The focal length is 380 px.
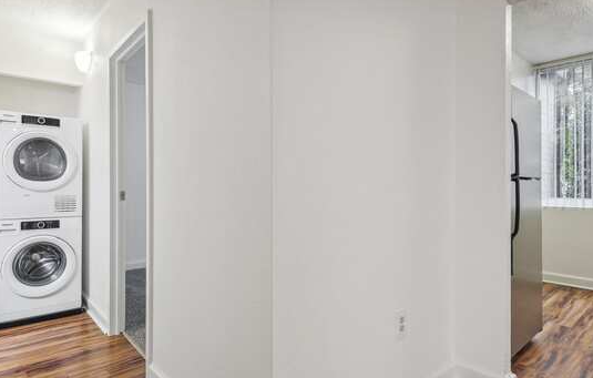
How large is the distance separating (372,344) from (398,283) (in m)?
0.32

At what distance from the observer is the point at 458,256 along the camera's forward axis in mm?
2210

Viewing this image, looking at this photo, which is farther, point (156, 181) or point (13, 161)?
point (13, 161)

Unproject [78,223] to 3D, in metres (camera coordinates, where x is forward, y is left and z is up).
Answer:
(3.31, 1.96, -0.31)

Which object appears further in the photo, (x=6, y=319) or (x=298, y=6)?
(x=6, y=319)

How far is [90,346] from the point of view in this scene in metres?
2.61

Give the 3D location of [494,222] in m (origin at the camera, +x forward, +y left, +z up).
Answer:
(2.07, -1.07, -0.18)

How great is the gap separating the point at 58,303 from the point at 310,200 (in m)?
2.93

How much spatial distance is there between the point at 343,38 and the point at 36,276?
3.21m

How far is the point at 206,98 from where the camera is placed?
63.6 inches

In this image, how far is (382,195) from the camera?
5.66 feet

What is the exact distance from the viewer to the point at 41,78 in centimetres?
351

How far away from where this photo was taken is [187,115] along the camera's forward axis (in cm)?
176

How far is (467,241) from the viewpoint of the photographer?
2.18 meters

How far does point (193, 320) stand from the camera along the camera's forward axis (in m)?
1.71

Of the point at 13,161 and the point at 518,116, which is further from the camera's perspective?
the point at 13,161

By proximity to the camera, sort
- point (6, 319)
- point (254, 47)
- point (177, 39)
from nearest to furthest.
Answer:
point (254, 47)
point (177, 39)
point (6, 319)

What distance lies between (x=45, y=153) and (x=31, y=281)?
1.10m

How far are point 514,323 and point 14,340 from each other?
3495 mm

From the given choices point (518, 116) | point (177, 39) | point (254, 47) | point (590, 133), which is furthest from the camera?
point (590, 133)

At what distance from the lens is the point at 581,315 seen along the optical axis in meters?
3.38

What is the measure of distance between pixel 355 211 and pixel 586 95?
13.1 feet

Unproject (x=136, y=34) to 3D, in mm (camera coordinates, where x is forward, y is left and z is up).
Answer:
(2377, 1008, 969)
